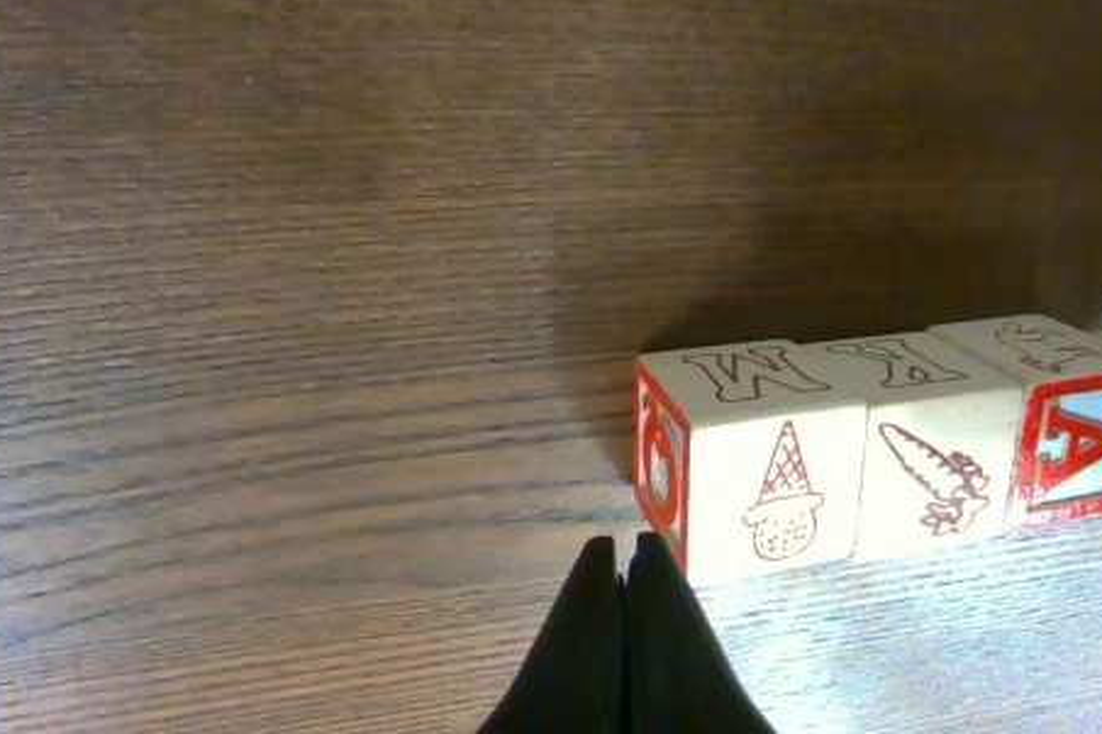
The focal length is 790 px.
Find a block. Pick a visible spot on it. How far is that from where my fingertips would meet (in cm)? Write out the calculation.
Where the fingertips would meet: pixel (625, 576), depth ~ 9.5 cm
Block: pixel (747, 425), depth ~ 12.0 cm
Forward = object depth - fingertip depth = 12.0 - 9.5 = 2.5 cm
Right of the fingertips ~ 1.8 cm
Down from the fingertips ~ -1.4 cm
Straight-line distance = sqrt(forward**2 + right**2 + down**2) = sqrt(2.5**2 + 1.8**2 + (-1.4)**2) = 3.4 cm
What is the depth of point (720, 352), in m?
0.145
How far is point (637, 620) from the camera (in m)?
0.073
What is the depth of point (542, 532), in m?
0.151
